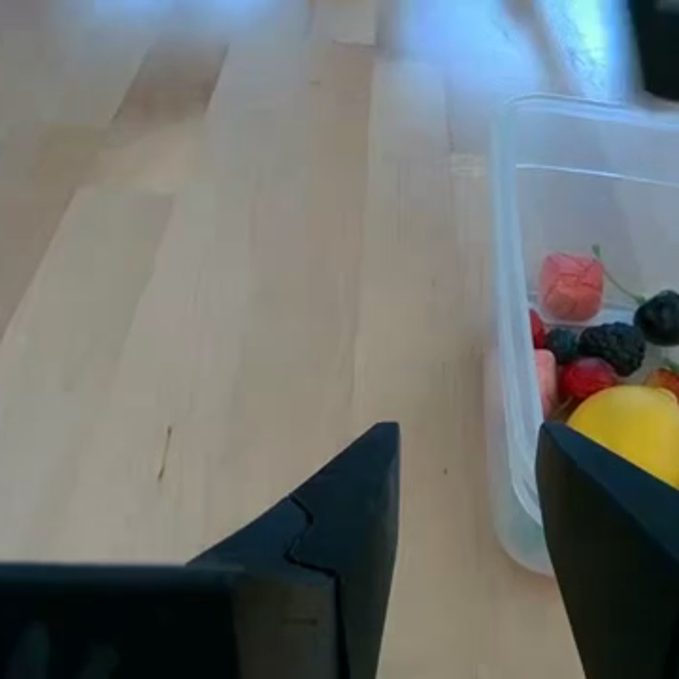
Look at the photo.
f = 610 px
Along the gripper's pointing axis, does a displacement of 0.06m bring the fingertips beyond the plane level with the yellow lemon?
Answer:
no
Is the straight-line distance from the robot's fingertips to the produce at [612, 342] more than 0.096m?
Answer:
yes
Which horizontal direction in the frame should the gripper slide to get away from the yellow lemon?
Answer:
left
